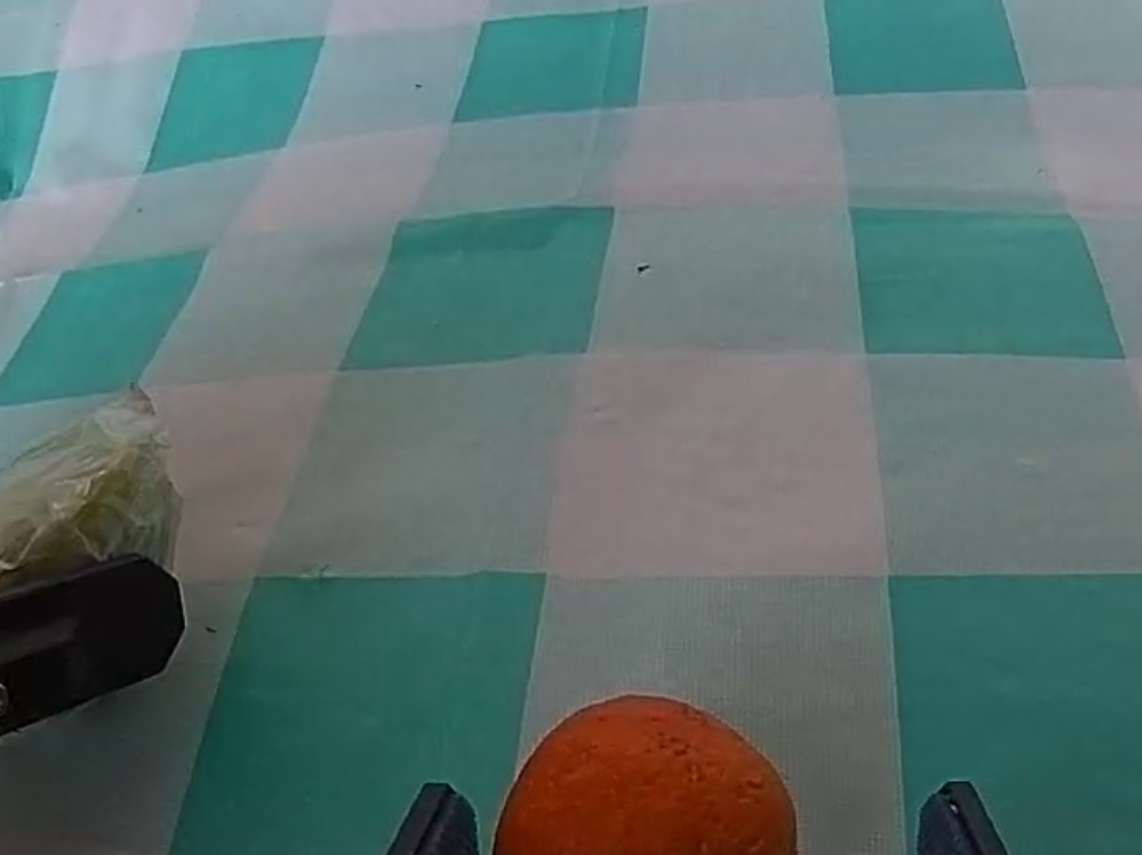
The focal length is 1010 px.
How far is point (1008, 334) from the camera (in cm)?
20.0
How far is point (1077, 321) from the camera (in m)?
0.201
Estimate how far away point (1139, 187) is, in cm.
23.1
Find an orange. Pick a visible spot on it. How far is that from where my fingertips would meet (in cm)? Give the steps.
Where the fingertips would meet: pixel (707, 837), depth: about 12.9 cm
Orange: pixel (642, 844), depth: about 10.2 cm
Ahead = object depth - fingertip depth = 10.2 - 12.9 = -2.7 cm
Right of the fingertips: about -0.7 cm
Down from the fingertips: about -0.7 cm
Distance = sqrt(ahead^2 + right^2 + down^2) = sqrt((-2.7)^2 + (-0.7)^2 + (-0.7)^2) = 2.9 cm
